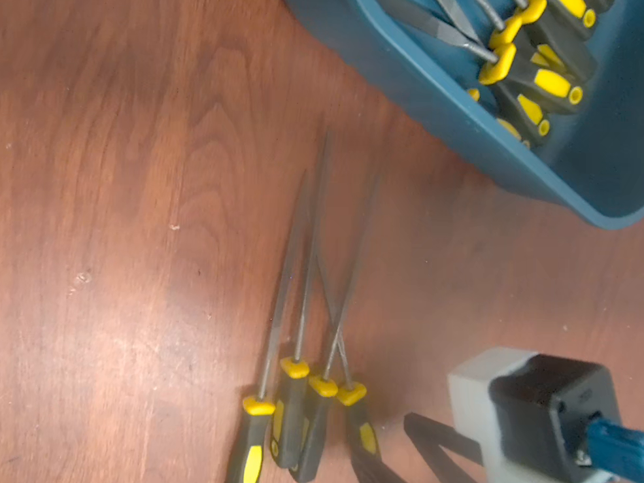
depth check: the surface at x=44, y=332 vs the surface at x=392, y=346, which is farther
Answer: The surface at x=392, y=346
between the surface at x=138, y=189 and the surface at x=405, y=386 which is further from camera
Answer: The surface at x=405, y=386
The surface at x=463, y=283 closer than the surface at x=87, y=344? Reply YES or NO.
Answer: NO
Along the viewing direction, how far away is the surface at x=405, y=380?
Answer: Around 29.9 cm
